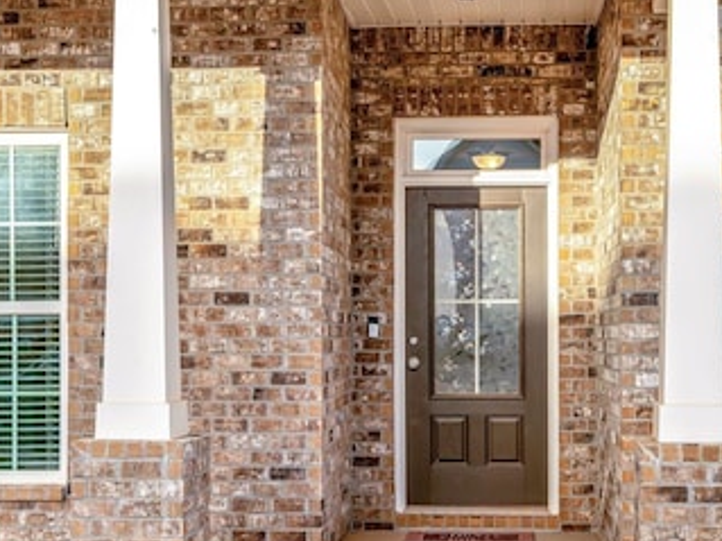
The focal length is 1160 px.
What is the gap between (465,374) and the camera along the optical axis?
6.99 m

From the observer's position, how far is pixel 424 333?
702 cm

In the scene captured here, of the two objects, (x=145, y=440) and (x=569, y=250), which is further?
(x=569, y=250)

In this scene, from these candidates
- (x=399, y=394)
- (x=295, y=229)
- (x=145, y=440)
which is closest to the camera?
(x=145, y=440)

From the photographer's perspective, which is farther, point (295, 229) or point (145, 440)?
point (295, 229)

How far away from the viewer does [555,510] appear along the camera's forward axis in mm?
6728

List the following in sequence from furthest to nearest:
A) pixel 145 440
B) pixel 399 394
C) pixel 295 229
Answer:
pixel 399 394 > pixel 295 229 > pixel 145 440

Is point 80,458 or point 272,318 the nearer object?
point 80,458

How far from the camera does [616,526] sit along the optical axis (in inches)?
221

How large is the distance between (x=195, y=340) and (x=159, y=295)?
1.09 meters

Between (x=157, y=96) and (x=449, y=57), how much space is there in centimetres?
253

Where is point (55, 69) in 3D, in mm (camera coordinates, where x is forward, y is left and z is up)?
(6053, 1544, 1018)

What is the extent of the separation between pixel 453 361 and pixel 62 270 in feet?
7.75

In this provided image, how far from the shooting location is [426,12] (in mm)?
6639

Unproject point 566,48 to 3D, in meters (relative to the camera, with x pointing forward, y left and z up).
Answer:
(6.85, -1.22, 1.31)

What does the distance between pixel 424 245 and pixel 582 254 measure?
97 cm

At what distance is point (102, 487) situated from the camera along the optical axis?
4757 millimetres

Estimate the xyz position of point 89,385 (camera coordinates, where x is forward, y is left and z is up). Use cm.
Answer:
(596, 138, -59)

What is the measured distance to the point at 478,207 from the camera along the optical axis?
23.0 feet

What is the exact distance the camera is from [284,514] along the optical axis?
5763mm

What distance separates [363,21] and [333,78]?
0.80 meters

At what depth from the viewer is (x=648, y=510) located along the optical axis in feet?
14.4

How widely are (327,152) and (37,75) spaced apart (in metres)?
1.52
